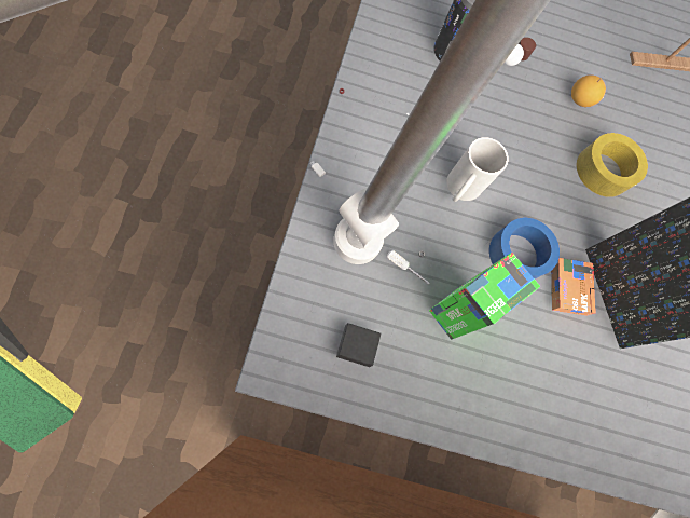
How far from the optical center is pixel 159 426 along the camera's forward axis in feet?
4.487

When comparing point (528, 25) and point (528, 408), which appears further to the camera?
point (528, 408)

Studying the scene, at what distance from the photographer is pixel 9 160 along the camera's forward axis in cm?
154.5

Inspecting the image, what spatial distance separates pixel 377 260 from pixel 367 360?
0.592 feet

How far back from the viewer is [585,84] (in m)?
0.925

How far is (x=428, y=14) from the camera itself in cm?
99.0

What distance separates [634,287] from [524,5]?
1.970 ft

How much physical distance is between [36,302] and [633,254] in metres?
1.583

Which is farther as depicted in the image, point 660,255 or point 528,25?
point 660,255

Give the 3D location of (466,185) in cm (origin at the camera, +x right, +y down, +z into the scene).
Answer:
(20.3, -12.4, 77.6)

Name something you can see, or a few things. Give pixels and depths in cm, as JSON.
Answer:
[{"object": "mug", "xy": [473, 177], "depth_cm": 77.7}, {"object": "block", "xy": [358, 344], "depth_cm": 72.4}]

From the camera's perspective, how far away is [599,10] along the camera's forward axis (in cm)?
106.4

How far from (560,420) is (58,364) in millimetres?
1364

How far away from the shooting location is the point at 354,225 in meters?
0.688

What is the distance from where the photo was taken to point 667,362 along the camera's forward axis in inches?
32.51

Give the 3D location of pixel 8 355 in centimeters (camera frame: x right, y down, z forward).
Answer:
(-28.7, 8.2, 39.0)

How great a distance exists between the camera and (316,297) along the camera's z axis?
30.39 inches

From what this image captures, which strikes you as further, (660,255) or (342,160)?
(342,160)
